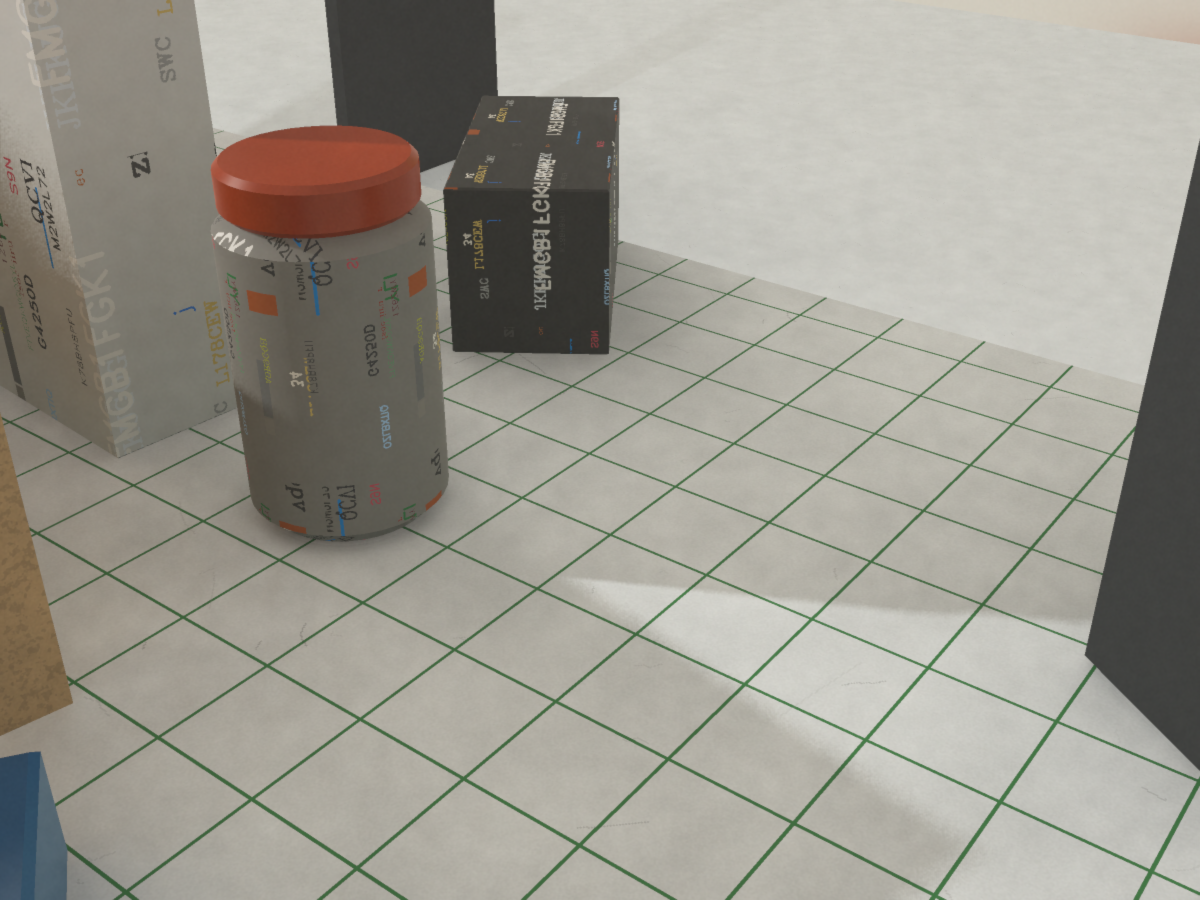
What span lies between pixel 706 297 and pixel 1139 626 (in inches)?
10.94

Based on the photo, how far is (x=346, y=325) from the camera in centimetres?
38.3

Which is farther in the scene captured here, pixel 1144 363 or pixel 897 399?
pixel 1144 363

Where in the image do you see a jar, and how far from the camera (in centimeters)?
[332, 328], 38.3 centimeters

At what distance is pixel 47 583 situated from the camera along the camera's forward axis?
40.6cm

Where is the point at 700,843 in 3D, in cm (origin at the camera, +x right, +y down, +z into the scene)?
(2.3, 9.1, 31.7)

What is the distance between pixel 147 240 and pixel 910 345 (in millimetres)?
290

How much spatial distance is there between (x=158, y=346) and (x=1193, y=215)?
1.065 ft

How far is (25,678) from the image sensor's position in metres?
0.35

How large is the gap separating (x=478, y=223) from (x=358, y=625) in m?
0.18

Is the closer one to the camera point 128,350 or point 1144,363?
point 128,350

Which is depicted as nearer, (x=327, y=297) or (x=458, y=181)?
(x=327, y=297)

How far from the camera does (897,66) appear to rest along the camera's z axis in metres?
3.92

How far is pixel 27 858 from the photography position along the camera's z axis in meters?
0.27

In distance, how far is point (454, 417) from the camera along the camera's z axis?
49.4 cm

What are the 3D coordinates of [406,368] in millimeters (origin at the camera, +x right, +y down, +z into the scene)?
(-57, -24, 401)

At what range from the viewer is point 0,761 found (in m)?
0.29

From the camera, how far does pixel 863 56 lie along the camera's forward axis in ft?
13.19
